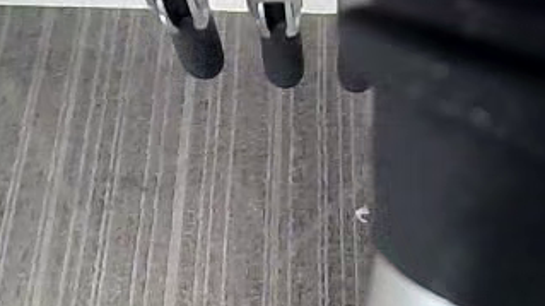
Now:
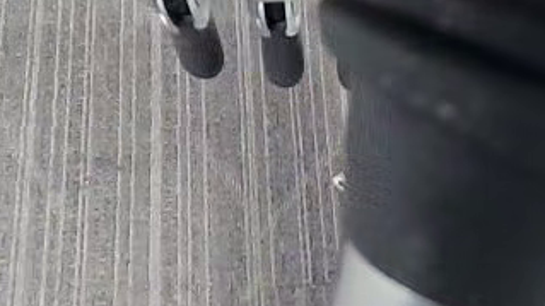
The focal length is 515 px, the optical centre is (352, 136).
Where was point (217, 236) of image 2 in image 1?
[236, 263]
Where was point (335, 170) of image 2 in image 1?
[359, 202]
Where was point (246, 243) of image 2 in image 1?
[264, 272]
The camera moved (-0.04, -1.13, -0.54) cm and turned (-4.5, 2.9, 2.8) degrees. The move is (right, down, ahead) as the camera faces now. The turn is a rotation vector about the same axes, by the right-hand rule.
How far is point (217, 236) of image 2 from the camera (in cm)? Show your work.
Same point in image 1: (236, 263)
Lens distortion: small
Without the rotation = (236, 263) rotated by (4.5, -2.9, -2.8) degrees = (216, 228)
Disparity in y = 228 - 236 = -8 px, too small to triangulate
Depth ~ 63.4 cm
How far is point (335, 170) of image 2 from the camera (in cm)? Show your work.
Same point in image 1: (359, 202)
Lens distortion: small
Without the rotation = (359, 202) rotated by (4.5, -2.9, -2.8) degrees = (335, 161)
Disparity in y = 161 - 170 = -9 px, too small to triangulate
Depth ~ 67.6 cm
